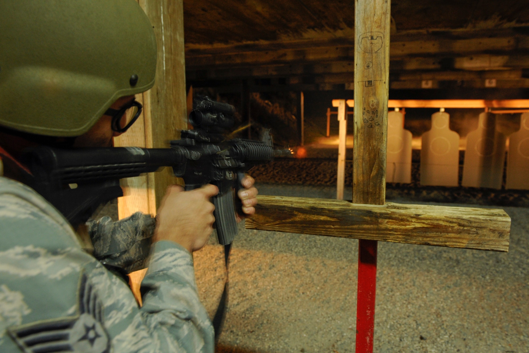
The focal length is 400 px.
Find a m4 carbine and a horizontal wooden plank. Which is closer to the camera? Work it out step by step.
M4 carbine: at (185, 158), depth ~ 94.5 cm
Horizontal wooden plank: at (385, 221), depth ~ 105.8 cm
Compare the depths: 94.5 < 105.8
Closer to the camera: m4 carbine
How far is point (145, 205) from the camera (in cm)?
119.5
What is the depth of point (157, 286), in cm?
70.5
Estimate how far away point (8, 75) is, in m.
0.714
